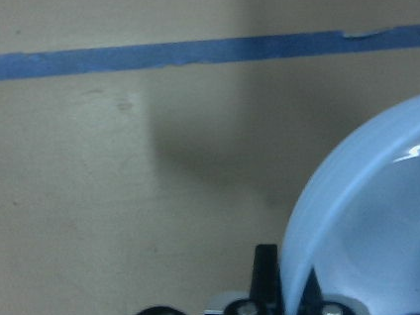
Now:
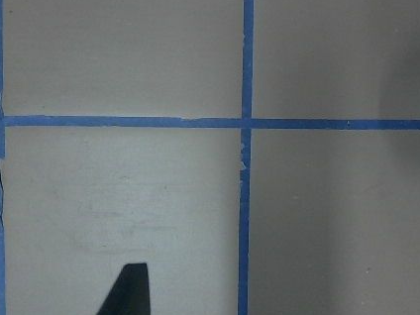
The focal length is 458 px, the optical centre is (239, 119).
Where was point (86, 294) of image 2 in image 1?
out of view
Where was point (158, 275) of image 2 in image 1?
out of view
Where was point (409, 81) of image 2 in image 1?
out of view
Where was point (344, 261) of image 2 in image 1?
out of view
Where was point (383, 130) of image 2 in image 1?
out of view
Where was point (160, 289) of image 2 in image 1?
out of view
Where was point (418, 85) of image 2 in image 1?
out of view
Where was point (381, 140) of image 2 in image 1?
out of view
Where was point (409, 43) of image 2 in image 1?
out of view
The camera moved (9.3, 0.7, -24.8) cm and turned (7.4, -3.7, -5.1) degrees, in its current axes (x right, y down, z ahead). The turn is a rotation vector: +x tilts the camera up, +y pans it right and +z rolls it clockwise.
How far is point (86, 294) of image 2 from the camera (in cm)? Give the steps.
Match in image 1: out of view, so can't triangulate
Depth by eye ≈ 46.5 cm
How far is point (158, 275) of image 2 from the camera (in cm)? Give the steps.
Match in image 1: out of view, so can't triangulate
Depth by eye ≈ 46.4 cm
